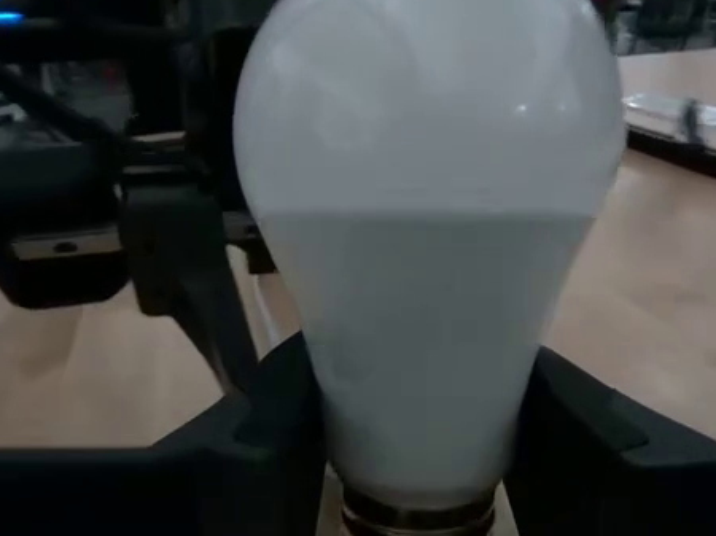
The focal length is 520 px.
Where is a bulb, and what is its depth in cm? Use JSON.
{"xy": [430, 131], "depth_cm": 5.7}
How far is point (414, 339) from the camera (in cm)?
6.7
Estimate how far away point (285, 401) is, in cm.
7.0
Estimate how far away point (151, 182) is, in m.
0.165
